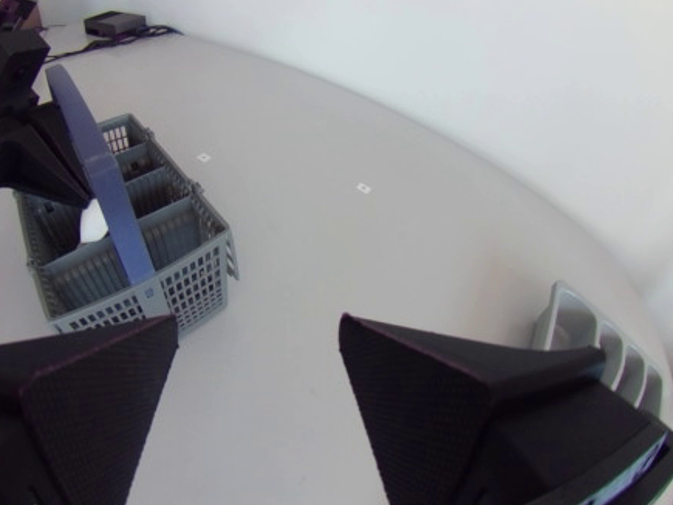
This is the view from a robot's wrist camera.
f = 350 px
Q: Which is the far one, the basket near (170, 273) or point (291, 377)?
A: point (291, 377)
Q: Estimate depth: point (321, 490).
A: approximately 24.9 centimetres
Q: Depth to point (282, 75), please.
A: approximately 69.6 centimetres
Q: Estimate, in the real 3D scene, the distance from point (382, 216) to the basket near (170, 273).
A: approximately 30.8 centimetres
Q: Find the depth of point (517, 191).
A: approximately 59.3 centimetres
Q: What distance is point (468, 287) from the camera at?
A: approximately 42.2 centimetres
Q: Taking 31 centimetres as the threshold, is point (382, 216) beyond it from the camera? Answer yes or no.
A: yes
